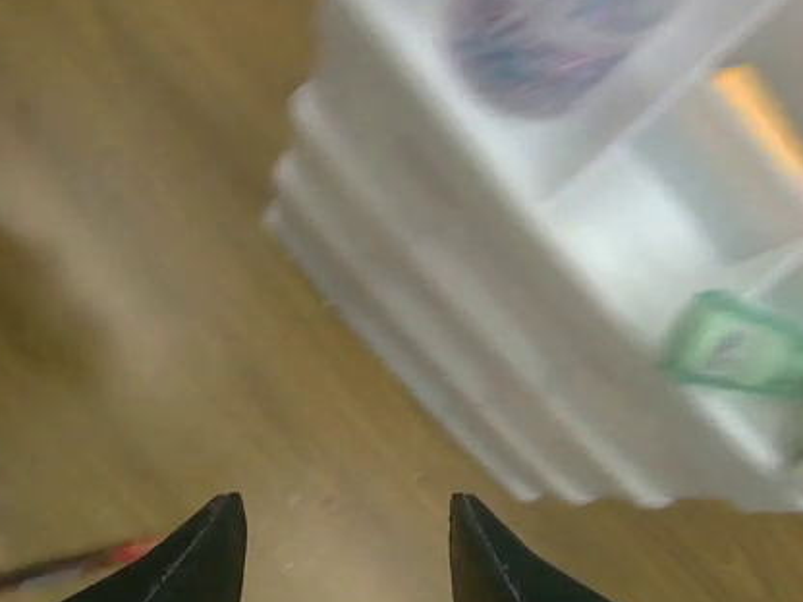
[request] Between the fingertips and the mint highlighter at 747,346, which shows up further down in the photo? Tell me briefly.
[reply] The fingertips are further down in the photo.
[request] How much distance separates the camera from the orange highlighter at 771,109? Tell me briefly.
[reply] 24 cm.
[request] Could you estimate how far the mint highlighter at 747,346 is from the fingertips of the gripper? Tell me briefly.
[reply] The mint highlighter at 747,346 is 15 cm away.
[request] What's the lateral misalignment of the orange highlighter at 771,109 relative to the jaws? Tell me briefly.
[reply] Just about 13 cm right.
